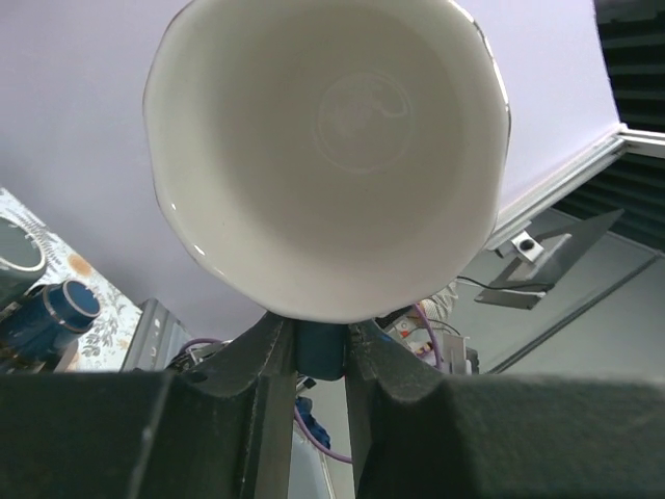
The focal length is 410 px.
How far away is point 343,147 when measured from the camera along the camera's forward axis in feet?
0.399

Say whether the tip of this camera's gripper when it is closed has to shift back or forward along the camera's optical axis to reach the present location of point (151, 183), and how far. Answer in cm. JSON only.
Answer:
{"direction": "forward", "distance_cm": 50.4}

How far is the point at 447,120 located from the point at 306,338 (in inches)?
2.78

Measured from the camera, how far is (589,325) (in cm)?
273.5

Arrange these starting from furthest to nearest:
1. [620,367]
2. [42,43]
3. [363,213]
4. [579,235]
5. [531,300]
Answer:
[620,367] > [579,235] > [531,300] > [42,43] > [363,213]

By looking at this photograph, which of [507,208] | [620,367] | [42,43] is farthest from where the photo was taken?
[620,367]

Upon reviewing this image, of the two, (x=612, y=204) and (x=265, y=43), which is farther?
(x=612, y=204)

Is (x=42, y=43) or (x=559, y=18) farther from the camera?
(x=559, y=18)

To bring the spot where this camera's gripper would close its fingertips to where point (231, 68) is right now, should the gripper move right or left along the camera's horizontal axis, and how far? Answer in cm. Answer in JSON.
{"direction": "left", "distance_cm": 2.3}

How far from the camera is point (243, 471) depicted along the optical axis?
0.056 m

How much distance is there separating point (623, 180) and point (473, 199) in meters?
3.638

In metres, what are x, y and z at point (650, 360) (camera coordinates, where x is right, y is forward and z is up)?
(1.957, 2.411, -0.640)

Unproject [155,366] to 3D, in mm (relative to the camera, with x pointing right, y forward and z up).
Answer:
(-258, 619, -173)

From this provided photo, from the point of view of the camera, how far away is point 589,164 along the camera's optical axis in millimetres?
789

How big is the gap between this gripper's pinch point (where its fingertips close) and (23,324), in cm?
40.7

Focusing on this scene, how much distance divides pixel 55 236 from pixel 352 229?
64.0cm

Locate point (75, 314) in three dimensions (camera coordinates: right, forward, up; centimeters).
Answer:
(-25.7, 41.7, -6.3)

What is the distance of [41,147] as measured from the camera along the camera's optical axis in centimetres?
59.6

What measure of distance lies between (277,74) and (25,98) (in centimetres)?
63.8

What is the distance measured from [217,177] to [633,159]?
11.856 feet

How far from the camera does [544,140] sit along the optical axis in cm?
78.1

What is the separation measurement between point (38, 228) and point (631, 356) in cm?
305.4

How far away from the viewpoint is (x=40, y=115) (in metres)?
0.582

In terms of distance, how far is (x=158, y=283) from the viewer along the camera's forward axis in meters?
0.721

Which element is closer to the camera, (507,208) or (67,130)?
(67,130)

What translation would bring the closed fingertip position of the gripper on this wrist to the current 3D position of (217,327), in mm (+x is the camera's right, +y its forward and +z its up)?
(-205, 637, -126)

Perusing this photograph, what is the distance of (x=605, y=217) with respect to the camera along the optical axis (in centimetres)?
69.6
